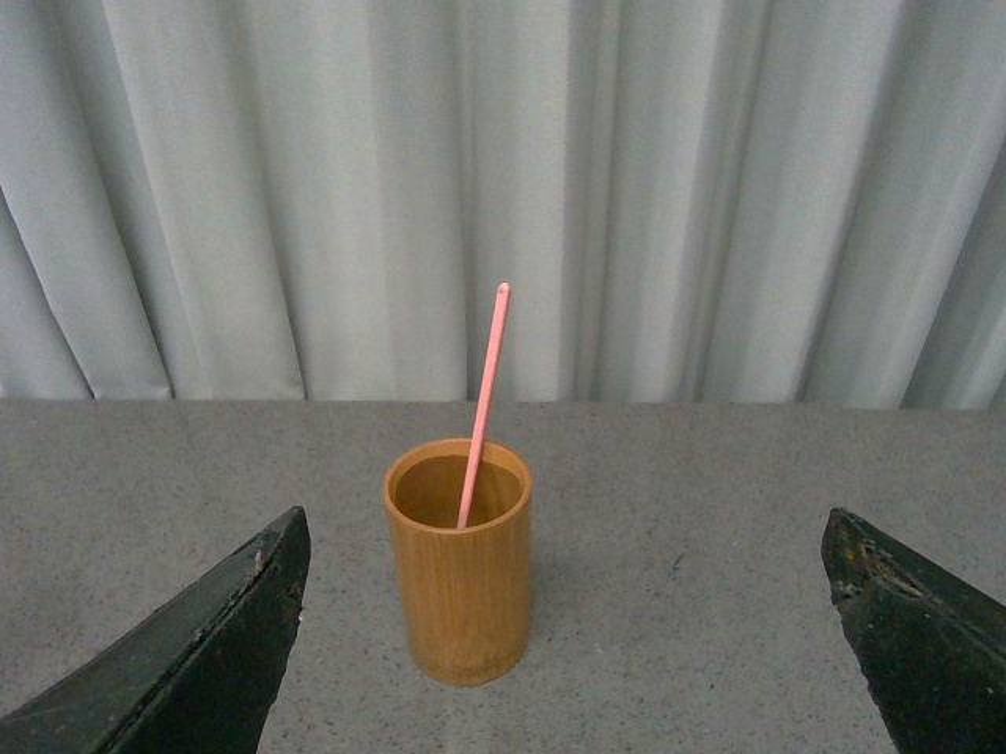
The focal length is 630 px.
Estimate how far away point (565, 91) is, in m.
0.51
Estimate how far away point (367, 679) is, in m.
0.38
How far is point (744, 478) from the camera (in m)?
0.55
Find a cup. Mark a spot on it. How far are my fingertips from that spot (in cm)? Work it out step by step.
Where the fingertips would meet: pixel (552, 525), depth ≈ 10.0 cm
Cup: pixel (462, 577), depth ≈ 32.9 cm
Ahead = object depth - fingertip depth = 32.9 - 10.0 = 22.9 cm
Right of the fingertips ≈ -2.9 cm
Down from the fingertips ≈ 7.9 cm
Straight-line distance = √(ahead² + right² + down²) = √(22.9² + (-2.9)² + 7.9²) = 24.4 cm
